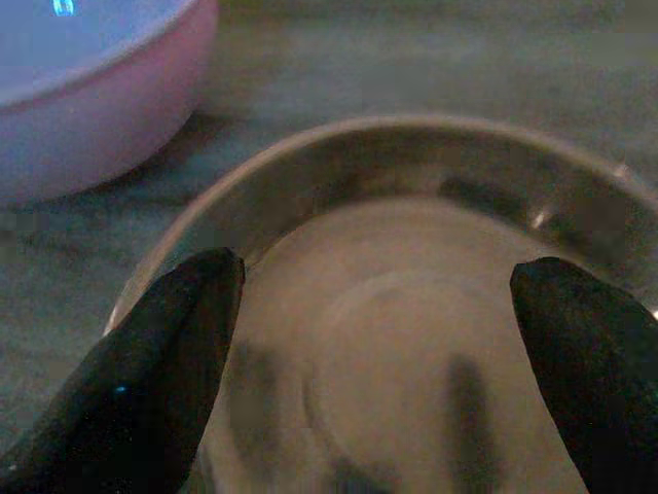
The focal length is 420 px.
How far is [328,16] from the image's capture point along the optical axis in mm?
219

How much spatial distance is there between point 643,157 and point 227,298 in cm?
16.8

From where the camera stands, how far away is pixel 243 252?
0.134 metres

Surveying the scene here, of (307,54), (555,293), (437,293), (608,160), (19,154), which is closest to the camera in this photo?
(555,293)

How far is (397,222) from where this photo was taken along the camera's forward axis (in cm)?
14.4

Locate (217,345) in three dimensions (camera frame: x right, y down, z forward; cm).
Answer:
(-2.2, 2.1, 8.2)

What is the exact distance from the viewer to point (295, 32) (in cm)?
21.1

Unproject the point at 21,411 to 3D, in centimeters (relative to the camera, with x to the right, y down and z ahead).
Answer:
(-8.6, 4.8, 11.6)

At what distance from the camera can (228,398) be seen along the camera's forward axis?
0.377ft

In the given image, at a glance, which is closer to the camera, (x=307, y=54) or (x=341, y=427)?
(x=341, y=427)

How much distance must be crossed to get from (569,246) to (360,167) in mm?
74

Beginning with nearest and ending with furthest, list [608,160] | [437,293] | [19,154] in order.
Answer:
1. [19,154]
2. [437,293]
3. [608,160]

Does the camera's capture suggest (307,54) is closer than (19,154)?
No

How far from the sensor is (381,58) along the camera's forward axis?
0.199 m

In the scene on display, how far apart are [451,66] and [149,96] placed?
14.0cm

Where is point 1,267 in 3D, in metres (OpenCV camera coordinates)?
(-0.111, 0.009, 0.141)

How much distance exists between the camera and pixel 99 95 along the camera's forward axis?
103 millimetres

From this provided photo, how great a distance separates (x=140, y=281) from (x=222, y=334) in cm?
4.9

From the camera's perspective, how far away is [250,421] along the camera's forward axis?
113 millimetres

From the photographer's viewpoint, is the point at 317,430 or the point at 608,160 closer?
the point at 317,430

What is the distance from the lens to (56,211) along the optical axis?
15.3 centimetres

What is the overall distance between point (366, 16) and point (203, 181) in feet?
0.428

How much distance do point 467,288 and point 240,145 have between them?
0.104 meters
